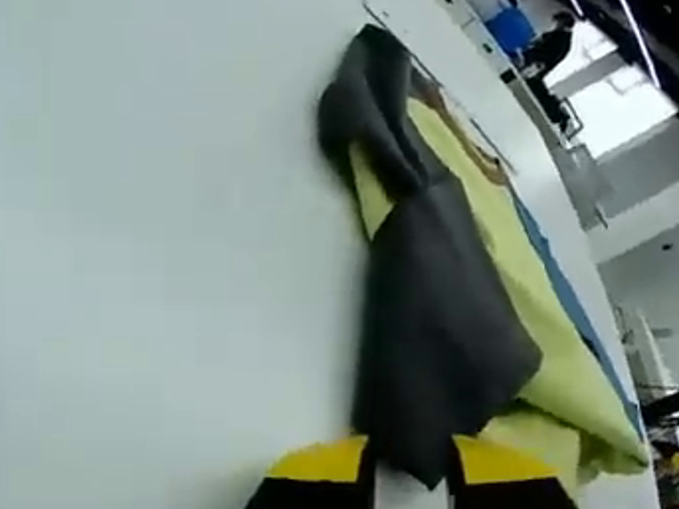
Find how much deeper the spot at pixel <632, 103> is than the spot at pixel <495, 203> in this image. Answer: 422.9 cm
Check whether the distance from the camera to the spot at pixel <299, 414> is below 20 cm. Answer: yes
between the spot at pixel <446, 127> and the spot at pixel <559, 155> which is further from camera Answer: the spot at pixel <559, 155>
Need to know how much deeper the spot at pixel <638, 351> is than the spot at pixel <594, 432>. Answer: 169.2 cm
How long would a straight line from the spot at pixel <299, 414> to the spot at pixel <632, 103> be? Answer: 643.7 cm
